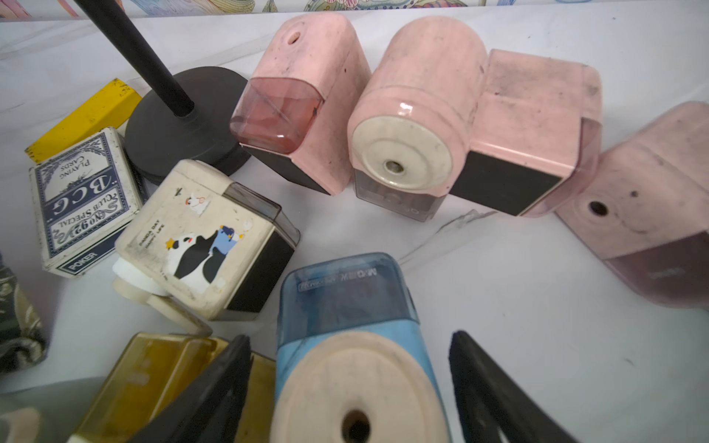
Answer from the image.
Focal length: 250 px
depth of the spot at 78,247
About 156 mm from the camera.
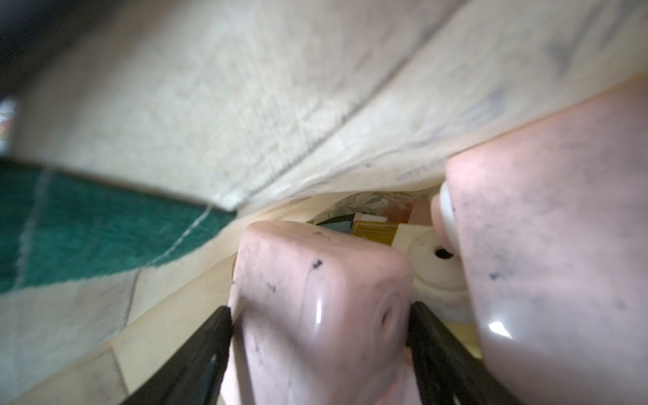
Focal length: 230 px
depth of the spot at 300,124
About 47 mm from the camera.
